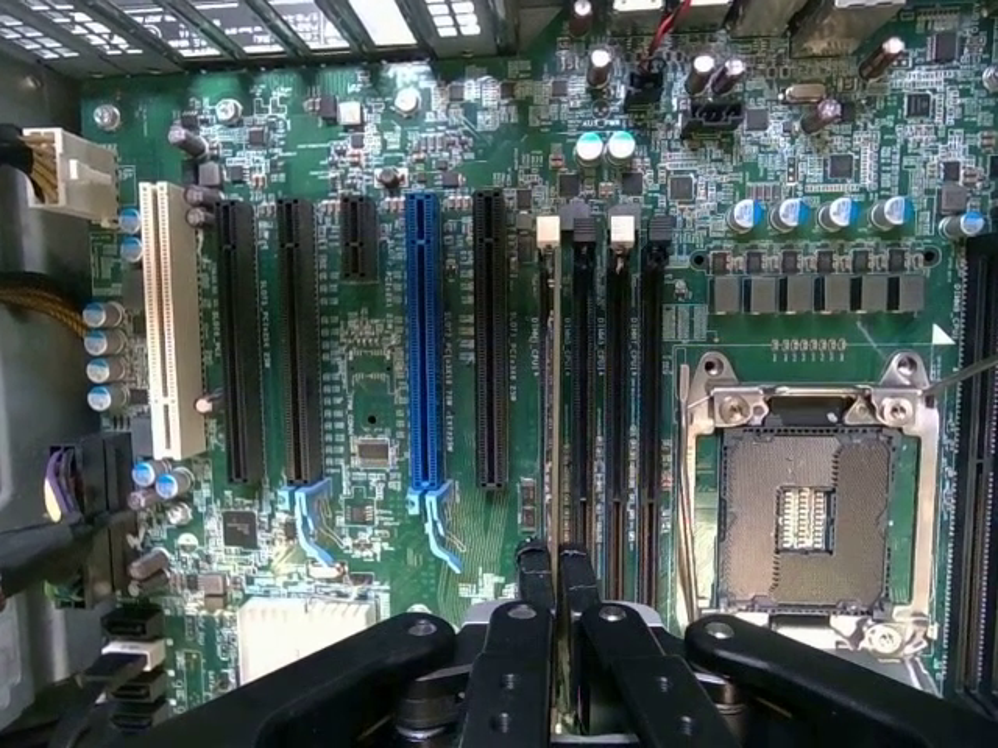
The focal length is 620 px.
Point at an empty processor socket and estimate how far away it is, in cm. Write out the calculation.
Pixel: (805, 499)
Edges: (805, 607), (810, 428)
Apparent span = sqrt((810 - 805)**2 + (607 - 428)**2) = 179 px
True span ~ 5.6 cm
Depth = focal length * true span / apparent span = 620 * 5.6 / 179 = 19.4 cm
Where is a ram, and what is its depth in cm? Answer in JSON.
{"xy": [554, 409], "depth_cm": 18.7}
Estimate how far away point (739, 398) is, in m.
0.18
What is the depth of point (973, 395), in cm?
17.5
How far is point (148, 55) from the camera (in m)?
0.18
